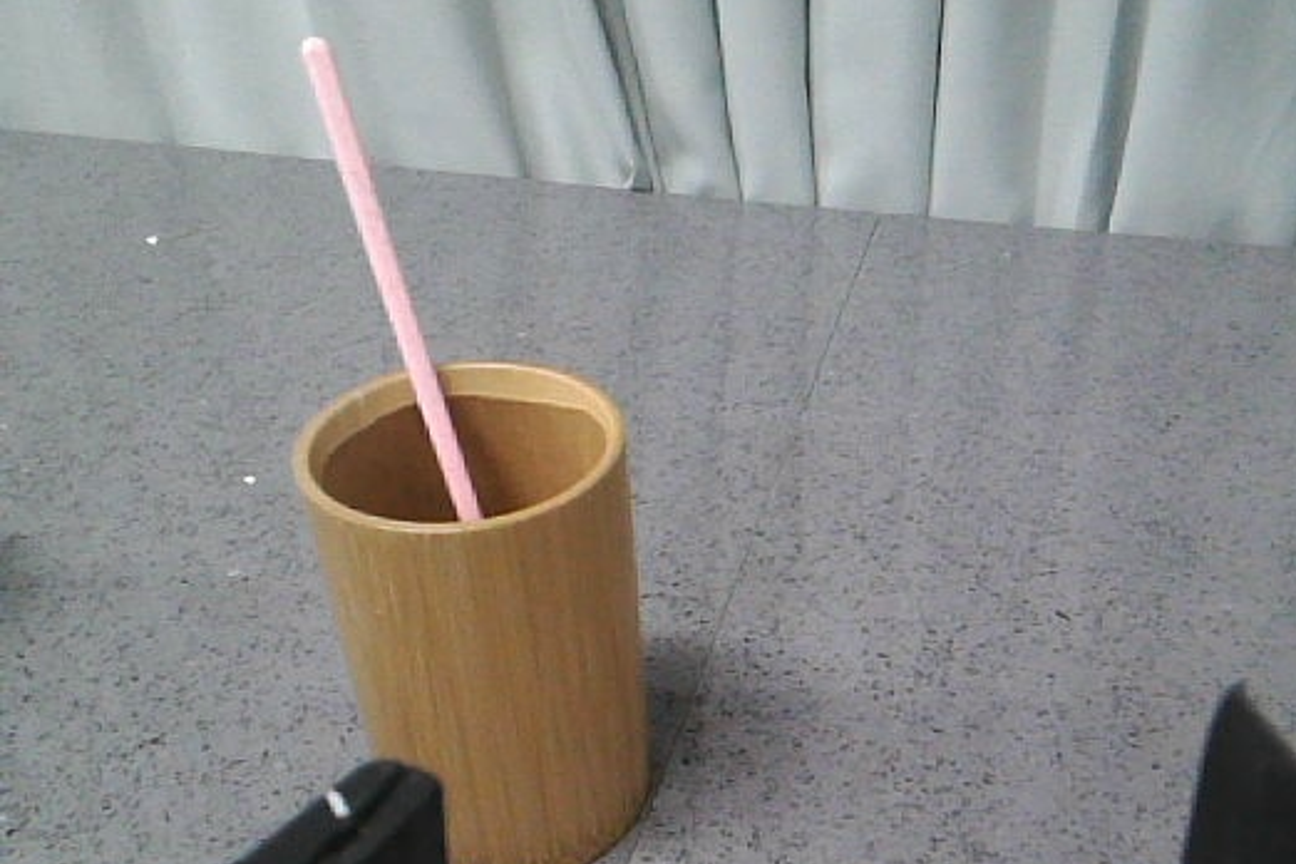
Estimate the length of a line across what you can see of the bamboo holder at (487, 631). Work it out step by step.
Real size: about 7.7 cm
Edge pixels: (348, 662), (637, 581)
Size in the image = sqrt((637 - 348)^2 + (662 - 581)^2) = 300 px
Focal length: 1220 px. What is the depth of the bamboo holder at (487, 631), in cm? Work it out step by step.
Distance = focal length * real size / size in the image = 1220 * 7.7 / 300 = 31.3 cm
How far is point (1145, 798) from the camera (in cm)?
38.6
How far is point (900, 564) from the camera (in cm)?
48.0
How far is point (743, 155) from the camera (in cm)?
76.2
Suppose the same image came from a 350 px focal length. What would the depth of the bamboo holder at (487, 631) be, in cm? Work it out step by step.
Distance = focal length * real size / size in the image = 350 * 7.7 / 300 = 9.0 cm
